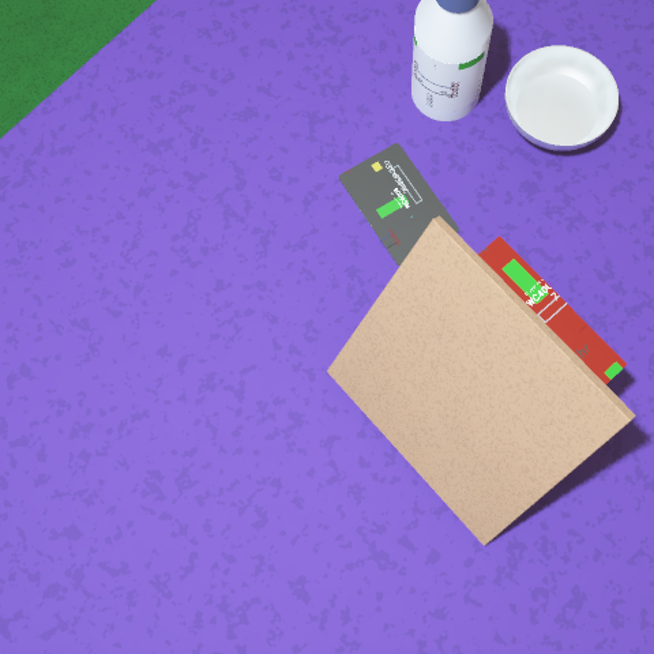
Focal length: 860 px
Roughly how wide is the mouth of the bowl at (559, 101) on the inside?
3.2 inches
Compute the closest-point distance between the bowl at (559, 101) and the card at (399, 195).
3.0 inches
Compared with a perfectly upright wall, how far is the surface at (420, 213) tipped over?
90 deg
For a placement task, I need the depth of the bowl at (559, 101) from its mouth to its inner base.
0.8 inches
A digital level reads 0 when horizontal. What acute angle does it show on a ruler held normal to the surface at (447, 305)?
37 deg
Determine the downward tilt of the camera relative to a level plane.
73 deg
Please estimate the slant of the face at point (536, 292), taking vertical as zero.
90 deg
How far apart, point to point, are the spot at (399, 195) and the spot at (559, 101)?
5.7 inches
